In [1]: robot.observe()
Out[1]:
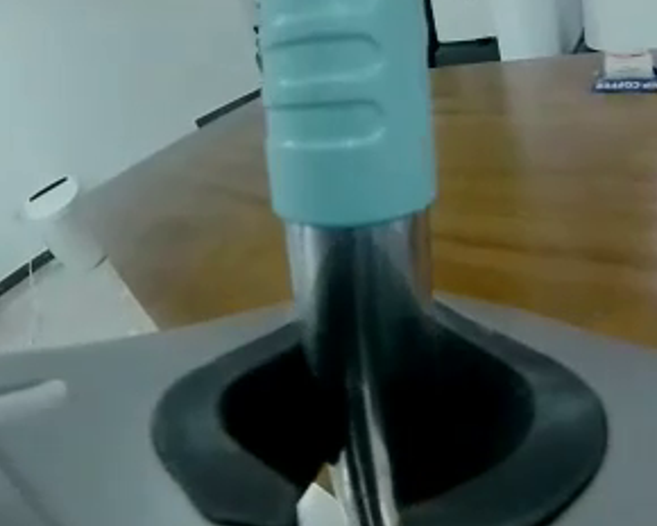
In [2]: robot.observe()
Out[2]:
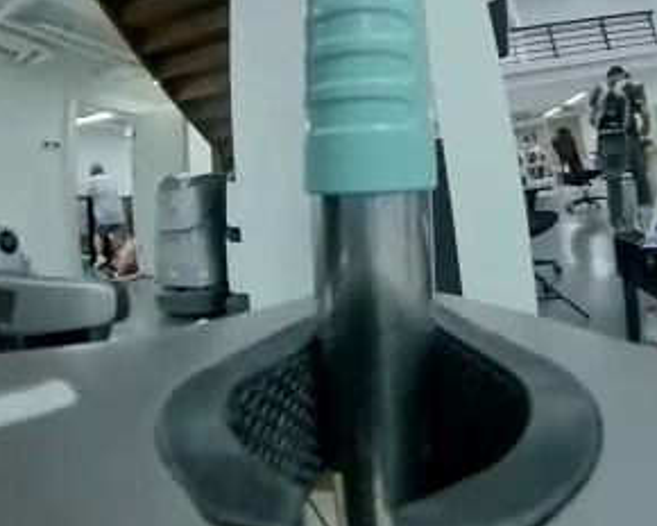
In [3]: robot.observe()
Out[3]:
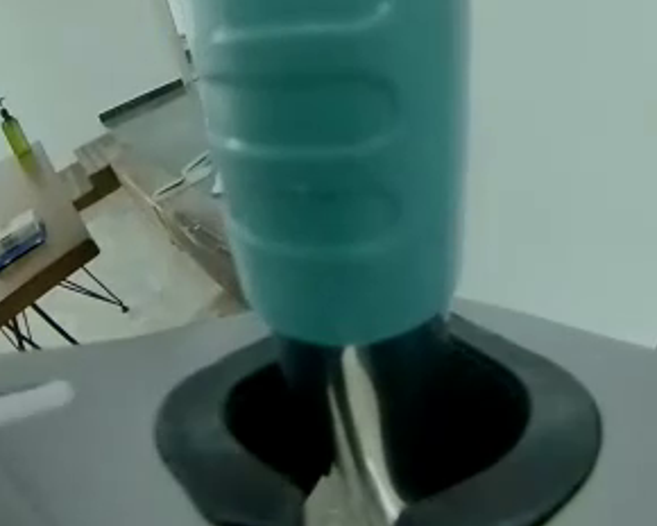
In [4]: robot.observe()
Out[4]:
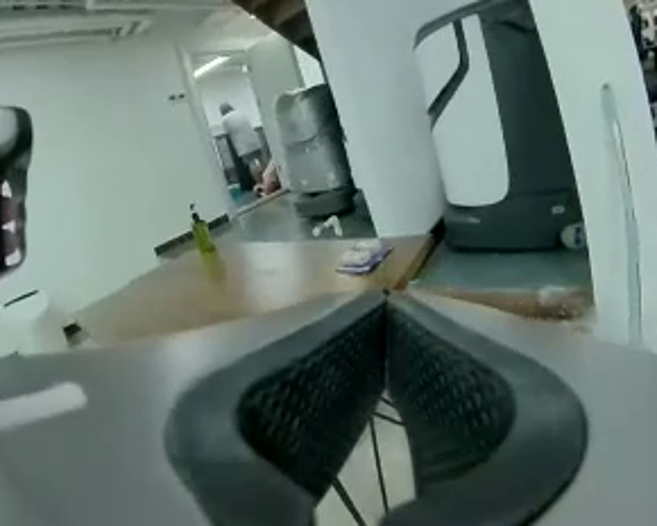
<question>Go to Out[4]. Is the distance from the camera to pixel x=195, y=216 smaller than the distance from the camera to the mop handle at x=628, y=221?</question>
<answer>no</answer>
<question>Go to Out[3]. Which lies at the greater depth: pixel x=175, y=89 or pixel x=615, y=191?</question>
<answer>pixel x=175, y=89</answer>
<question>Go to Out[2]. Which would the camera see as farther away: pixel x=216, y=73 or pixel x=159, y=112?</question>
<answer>pixel x=159, y=112</answer>
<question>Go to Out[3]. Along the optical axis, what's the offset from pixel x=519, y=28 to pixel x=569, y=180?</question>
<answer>approx. 3.5cm</answer>
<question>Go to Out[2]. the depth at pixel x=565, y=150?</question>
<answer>approx. 370.1cm</answer>
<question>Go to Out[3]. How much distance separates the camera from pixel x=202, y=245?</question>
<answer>approx. 116.9cm</answer>
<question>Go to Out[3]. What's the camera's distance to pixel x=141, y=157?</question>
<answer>approx. 190.8cm</answer>
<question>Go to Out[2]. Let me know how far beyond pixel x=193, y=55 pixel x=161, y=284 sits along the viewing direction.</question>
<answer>approx. 44.6cm</answer>
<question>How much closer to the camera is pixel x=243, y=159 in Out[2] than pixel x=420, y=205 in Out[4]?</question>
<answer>23.1cm</answer>
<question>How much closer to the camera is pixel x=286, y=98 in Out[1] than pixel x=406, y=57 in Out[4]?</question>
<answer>145.2cm</answer>
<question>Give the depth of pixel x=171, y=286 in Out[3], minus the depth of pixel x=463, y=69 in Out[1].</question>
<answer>97.3cm</answer>
